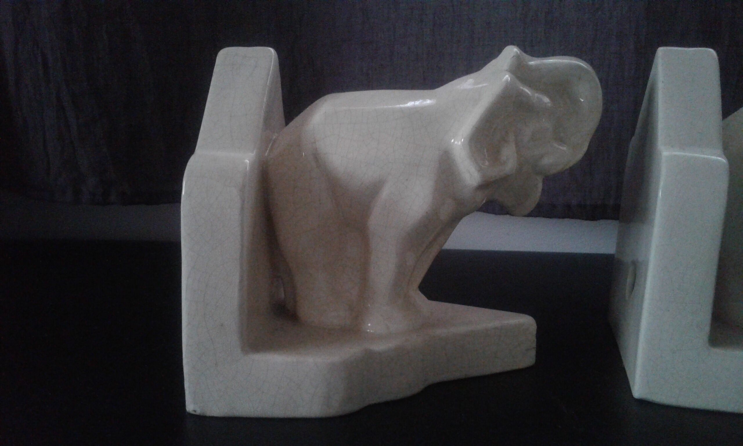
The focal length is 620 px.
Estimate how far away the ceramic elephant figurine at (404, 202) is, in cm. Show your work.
Opposite edges: (268, 151), (586, 149)
Real size ≈ 16.1 cm
Apparent size = √((586 − 268)² + (151 − 149)²) = 318 px
Distance from the camera = focal length × real size ÷ apparent size = 620 × 16.1 ÷ 318 = 31.4 cm
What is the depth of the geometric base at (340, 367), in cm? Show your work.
Opposite edges: (271, 49), (271, 417)
Real size ≈ 18.9 cm
Apparent size = 417 − 49 = 368 px
Distance from the camera = focal length × real size ÷ apparent size = 620 × 18.9 ÷ 368 = 31.8 cm
